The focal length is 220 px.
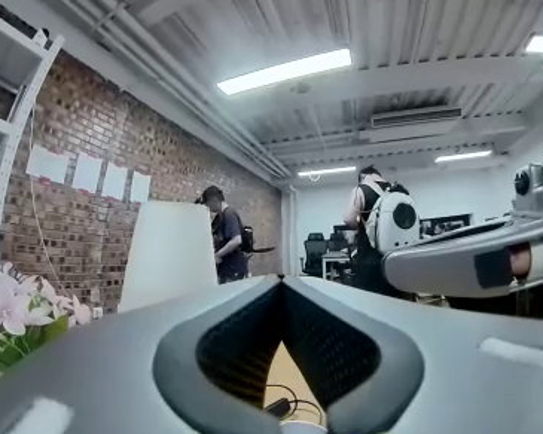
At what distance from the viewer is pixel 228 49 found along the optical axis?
1.873 m

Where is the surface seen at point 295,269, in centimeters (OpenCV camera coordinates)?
(53.4, 121.3, 516.4)

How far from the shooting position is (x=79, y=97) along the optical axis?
1.278 m

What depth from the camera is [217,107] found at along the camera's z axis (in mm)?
2338

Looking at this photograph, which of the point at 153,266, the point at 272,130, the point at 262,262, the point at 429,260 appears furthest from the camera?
the point at 262,262

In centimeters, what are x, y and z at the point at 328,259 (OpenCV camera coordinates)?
(96.5, 75.0, 386.4)

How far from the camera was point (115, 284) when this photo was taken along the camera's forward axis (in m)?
1.724

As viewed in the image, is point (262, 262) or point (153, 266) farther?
point (262, 262)

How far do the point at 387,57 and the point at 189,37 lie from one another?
2.153 m

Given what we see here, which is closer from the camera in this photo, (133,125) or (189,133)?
(133,125)

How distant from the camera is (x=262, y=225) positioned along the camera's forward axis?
4.713 meters

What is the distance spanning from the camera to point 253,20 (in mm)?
1506

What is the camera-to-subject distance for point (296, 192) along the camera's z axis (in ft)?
17.079

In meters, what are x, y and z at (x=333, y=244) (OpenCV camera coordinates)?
(1.363, 0.631, 4.903)

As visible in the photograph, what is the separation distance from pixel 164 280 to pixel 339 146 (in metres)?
3.982

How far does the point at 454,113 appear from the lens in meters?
2.364

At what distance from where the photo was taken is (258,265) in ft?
14.778

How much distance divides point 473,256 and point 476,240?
0.037 feet

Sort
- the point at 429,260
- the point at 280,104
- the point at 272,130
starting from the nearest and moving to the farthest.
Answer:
the point at 429,260, the point at 280,104, the point at 272,130

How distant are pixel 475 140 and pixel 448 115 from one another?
2.240m

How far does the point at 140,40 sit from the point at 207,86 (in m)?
1.174

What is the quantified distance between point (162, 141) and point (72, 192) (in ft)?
3.661

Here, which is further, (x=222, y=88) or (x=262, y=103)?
(x=262, y=103)
